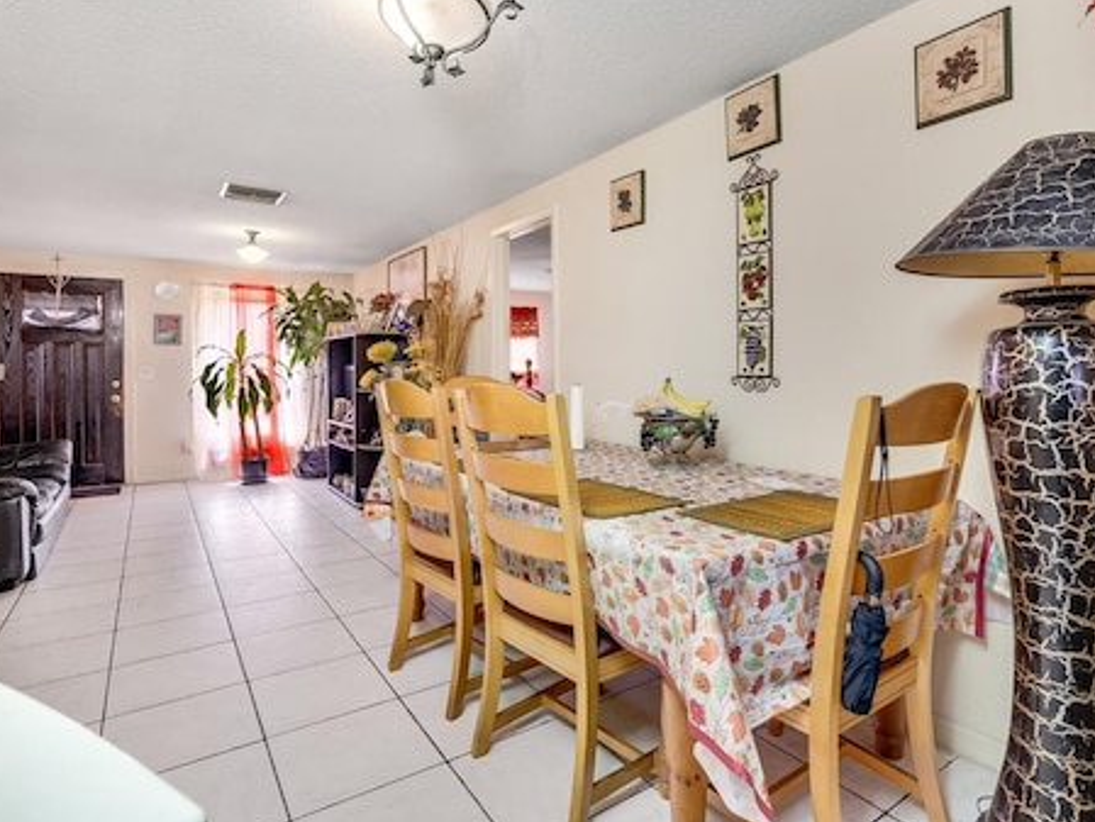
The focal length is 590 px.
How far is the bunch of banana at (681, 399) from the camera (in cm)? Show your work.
Edges: (661, 385), (709, 413)
Actual size ≈ 21.4 cm
Size in pixels = sqrt((709 - 661)^2 + (413 - 385)^2) = 56 px
Depth = focal length * actual size / size in pixels = 590 * 21.4 / 56 = 225.5 cm
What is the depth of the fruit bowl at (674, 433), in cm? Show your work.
Edges: (639, 432), (717, 434)
Actual size ≈ 29.0 cm
Size in pixels = sqrt((717 - 639)^2 + (434 - 432)^2) = 78 px
Depth = focal length * actual size / size in pixels = 590 * 29.0 / 78 = 219.4 cm
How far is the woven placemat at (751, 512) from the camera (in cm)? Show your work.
Edges: (684, 514), (835, 514)
Actual size ≈ 37.4 cm
Size in pixels = 835 - 684 = 151 px
Depth = focal length * actual size / size in pixels = 590 * 37.4 / 151 = 146.1 cm
